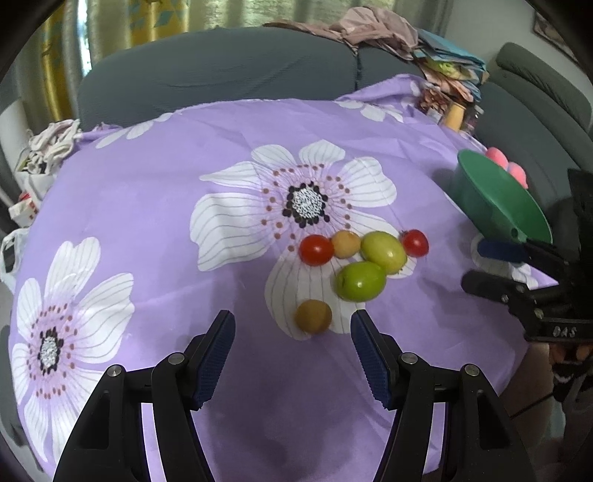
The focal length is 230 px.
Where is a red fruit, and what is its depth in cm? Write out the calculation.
Pixel: (315, 250)
Endpoints: (298, 250), (333, 250)
Size in the image = 333 − 298 = 35 px
Actual size ≈ 3.0 cm
Distance = focal length × actual size / size in the image = 230 × 3.0 / 35 = 19.7 cm
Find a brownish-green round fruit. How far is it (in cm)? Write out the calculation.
Pixel: (314, 313)
Endpoints: (296, 310), (331, 322)
Size in the image = √((331 − 296)² + (322 − 310)²) = 37 px
Actual size ≈ 2.6 cm
Distance = focal length × actual size / size in the image = 230 × 2.6 / 37 = 16.2 cm
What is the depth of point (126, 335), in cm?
13.1
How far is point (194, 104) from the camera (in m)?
0.409
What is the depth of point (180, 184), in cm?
22.0
